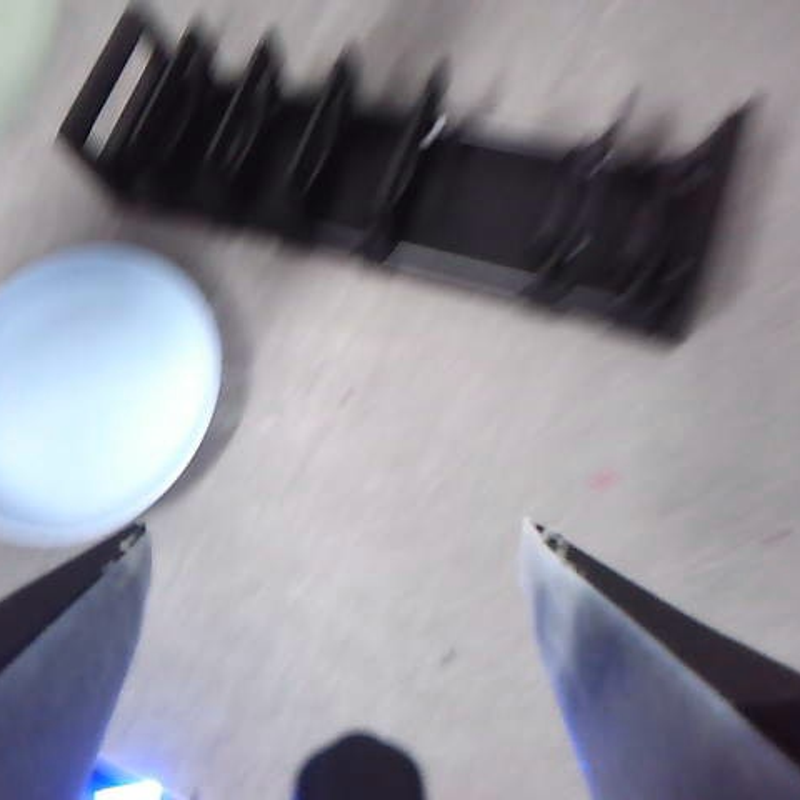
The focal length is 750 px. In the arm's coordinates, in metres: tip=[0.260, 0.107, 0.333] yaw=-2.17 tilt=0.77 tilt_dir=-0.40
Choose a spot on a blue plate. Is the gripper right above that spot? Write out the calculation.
Blue plate: at (79, 390)
Spot straight below the gripper: (455, 660)
Gap right in the picture ≈ -0.245 m
Gap up in the picture ≈ 0.173 m
Picture right, in the arm's axes = (cos(yaw), sin(yaw)) = (cos(-2.17), sin(-2.17)) = (-0.564, -0.826)
Picture up, in the arm's axes = (-sin(yaw), cos(yaw)) = (0.826, -0.564)
Move = gap right × picture right + gap up × picture up = -0.245 × (-0.564, -0.826) + 0.173 × (0.826, -0.564) = (0.281, 0.105) m
Target = tip + move = (0.260, 0.107) + (0.281, 0.105) = (0.541, 0.212) m
Length of the move = √(0.281² + 0.105²) = 0.300 m
Lined up (within 0.02 m)? 0.300 ≥ 0.02, so no
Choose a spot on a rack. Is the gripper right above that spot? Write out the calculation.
Rack: at (422, 184)
Spot straight below the gripper: (455, 660)
Gap right in the picture ≈ -0.007 m
Gap up in the picture ≈ 0.297 m
Picture right, in the arm's axes = (cos(yaw), sin(yaw)) = (cos(-2.17), sin(-2.17)) = (-0.564, -0.826)
Picture up, in the arm's axes = (-sin(yaw), cos(yaw)) = (0.826, -0.564)
Move = gap right × picture right + gap up × picture up = -0.007 × (-0.564, -0.826) + 0.297 × (0.826, -0.564) = (0.249, -0.162) m
Target = tip + move = (0.260, 0.107) + (0.249, -0.162) = (0.509, -0.055) m
Length of the move = √(0.249² + (-0.162)²) = 0.297 m
Lined up (within 0.02 m)? 0.297 ≥ 0.02, so no
